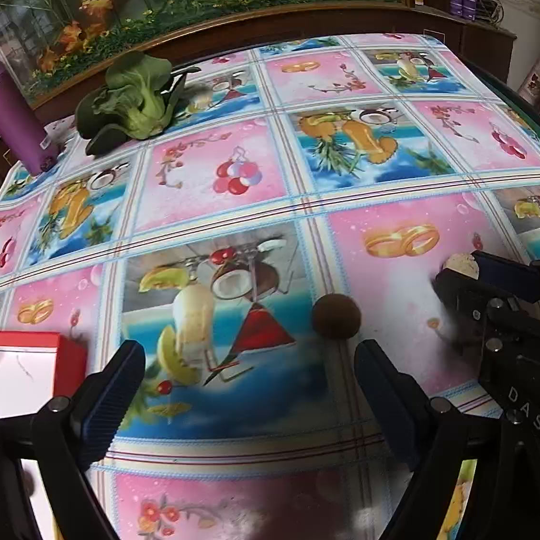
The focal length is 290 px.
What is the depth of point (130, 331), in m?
0.169
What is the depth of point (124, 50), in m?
0.822
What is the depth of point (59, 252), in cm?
22.7
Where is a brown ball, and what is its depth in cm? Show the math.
Location: (335, 312)
Opposite edges: (311, 316), (361, 316)
Size in the image = 361 − 311 = 50 px
Real size ≈ 2.4 cm
Distance from the camera = focal length × real size ÷ size in the image = 290 × 2.4 ÷ 50 = 13.9 cm
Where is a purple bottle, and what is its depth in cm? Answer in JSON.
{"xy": [29, 145], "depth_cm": 30.9}
